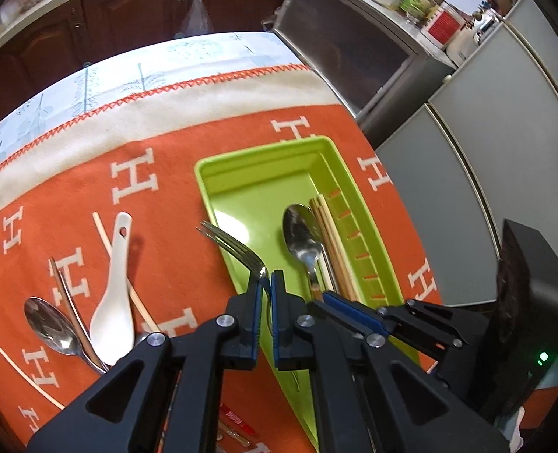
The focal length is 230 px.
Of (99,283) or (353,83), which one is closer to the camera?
(99,283)

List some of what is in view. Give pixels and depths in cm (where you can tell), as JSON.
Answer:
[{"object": "green tray", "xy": [238, 190], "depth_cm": 19.5}, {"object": "metal fork", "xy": [235, 247]}, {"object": "orange cloth", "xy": [172, 160], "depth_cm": 18.7}, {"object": "white ceramic spoon", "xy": [113, 307], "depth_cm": 13.2}]

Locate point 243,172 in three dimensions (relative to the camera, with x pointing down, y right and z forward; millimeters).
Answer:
(-43, -29, 177)

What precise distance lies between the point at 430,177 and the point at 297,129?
442 millimetres

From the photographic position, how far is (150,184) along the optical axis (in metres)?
0.17

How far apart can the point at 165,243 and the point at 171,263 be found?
18mm

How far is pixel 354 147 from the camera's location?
25.5 centimetres

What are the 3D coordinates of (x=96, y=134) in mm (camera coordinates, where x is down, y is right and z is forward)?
(-96, -193, 167)

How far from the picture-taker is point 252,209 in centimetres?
19.5

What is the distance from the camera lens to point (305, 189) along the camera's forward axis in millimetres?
215

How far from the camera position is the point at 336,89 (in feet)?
1.97

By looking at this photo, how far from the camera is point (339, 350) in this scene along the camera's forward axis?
0.07 m

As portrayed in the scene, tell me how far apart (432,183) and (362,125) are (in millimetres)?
267

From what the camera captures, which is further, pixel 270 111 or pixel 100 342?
pixel 270 111

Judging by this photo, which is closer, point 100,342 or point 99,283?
point 100,342

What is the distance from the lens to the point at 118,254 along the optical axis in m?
0.13

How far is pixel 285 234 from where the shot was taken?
17.1 cm

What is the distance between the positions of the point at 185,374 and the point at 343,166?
178 millimetres
